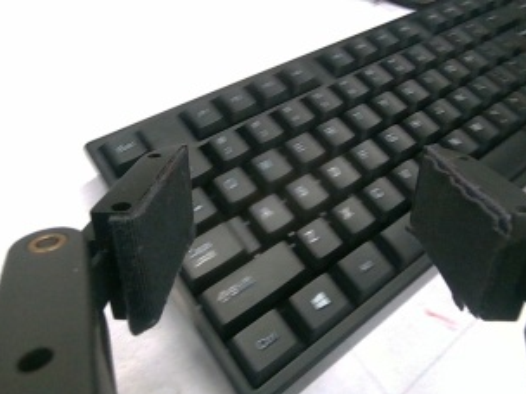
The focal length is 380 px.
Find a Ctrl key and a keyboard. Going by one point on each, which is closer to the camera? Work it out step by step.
Ctrl key: pixel (263, 346), depth ≈ 12.4 cm
Keyboard: pixel (488, 78), depth ≈ 22.1 cm
Compare the depths: 12.4 < 22.1
Answer: Ctrl key
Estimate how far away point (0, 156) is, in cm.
17.1
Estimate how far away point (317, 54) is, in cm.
21.2
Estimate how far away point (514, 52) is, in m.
0.240
